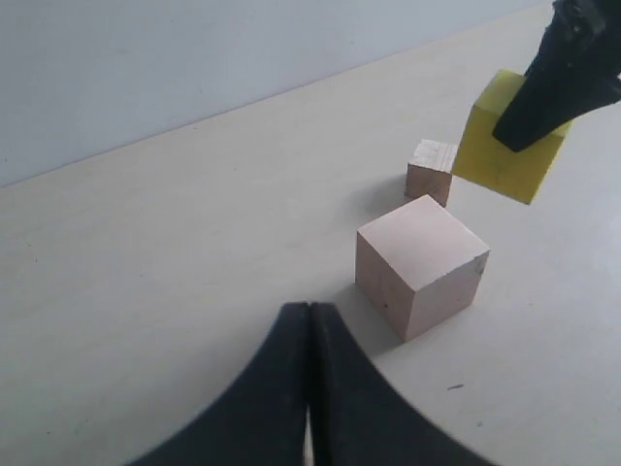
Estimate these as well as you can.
### The spot at (x=500, y=401) and the spot at (x=470, y=81): how much farther off is the second one?
a. 13.4 inches
b. 25.6 inches
a. 13.4 inches

### Distance from camera: which is greater, the spot at (x=569, y=16) or the spot at (x=605, y=302)?
a. the spot at (x=605, y=302)
b. the spot at (x=569, y=16)
a. the spot at (x=605, y=302)

### Is the spot at (x=60, y=93) nearer the camera than the spot at (x=201, y=99) is?
a. Yes
b. No
a. Yes

### Let me check the distance from the spot at (x=468, y=216) to the spot at (x=201, y=99).
a. 7.9 inches
b. 15.2 inches
b. 15.2 inches

